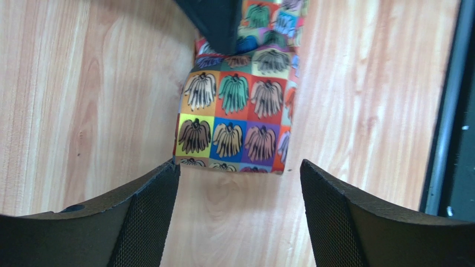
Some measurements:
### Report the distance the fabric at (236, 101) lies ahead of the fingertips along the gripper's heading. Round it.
The fabric at (236, 101): 2 cm.

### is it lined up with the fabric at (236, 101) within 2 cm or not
no

